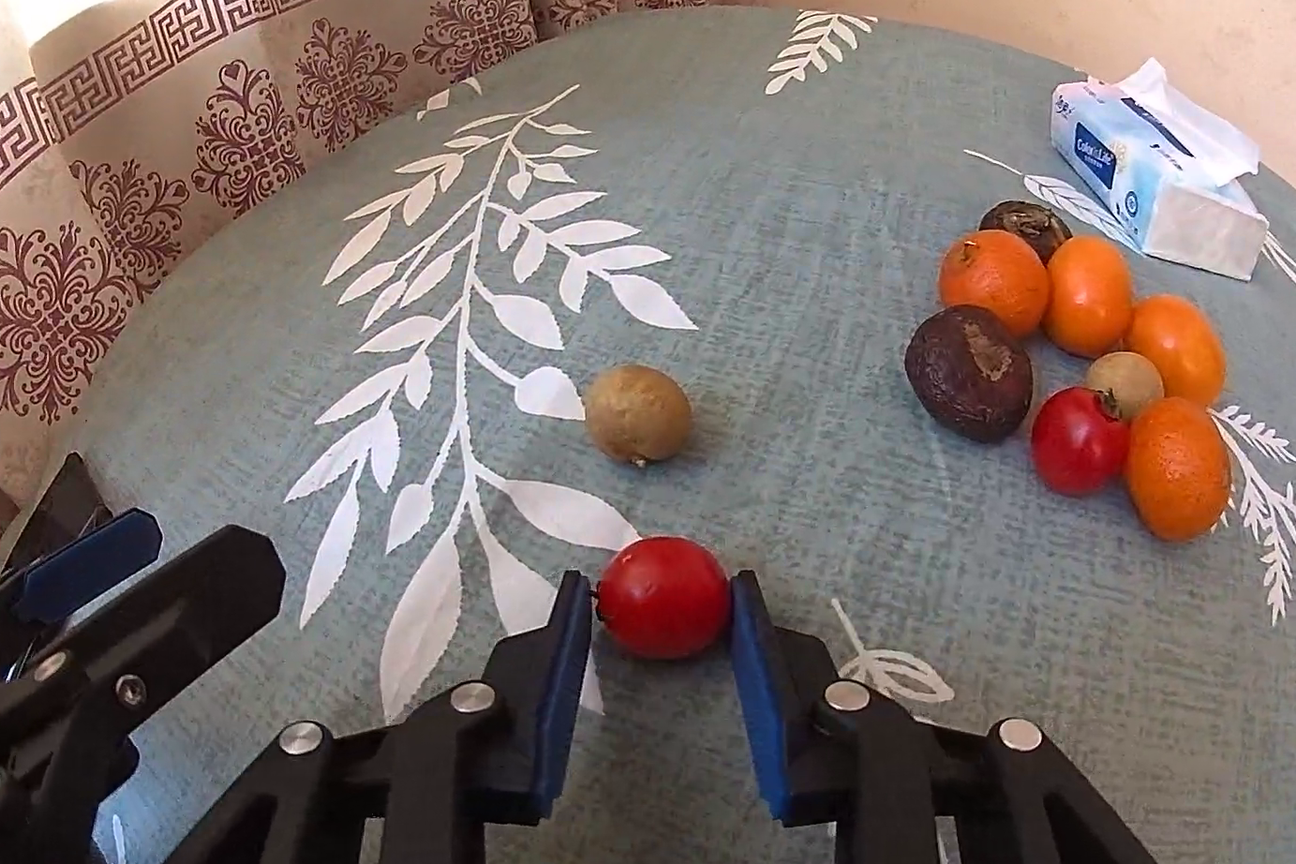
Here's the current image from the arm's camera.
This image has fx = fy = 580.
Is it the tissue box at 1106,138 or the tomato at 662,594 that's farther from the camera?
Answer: The tissue box
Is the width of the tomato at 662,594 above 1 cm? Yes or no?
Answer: Yes
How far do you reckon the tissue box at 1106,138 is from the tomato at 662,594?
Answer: Approx. 0.307 m
